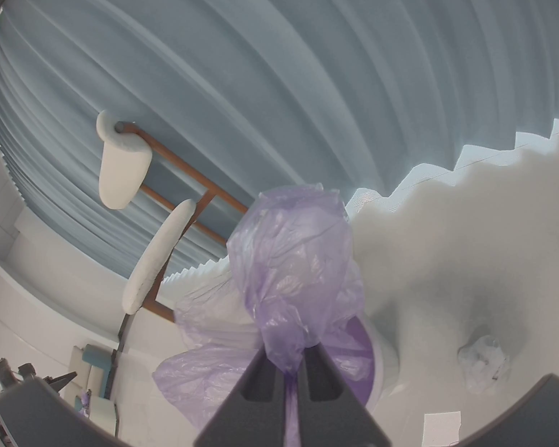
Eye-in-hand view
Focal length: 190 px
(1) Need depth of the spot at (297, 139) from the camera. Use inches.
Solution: 20in
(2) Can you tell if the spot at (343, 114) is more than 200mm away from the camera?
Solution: Yes
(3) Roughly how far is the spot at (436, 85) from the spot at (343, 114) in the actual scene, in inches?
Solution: 10in
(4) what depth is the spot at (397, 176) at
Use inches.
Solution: 21in
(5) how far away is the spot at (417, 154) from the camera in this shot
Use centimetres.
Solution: 48cm
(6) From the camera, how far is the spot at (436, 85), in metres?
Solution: 0.30m
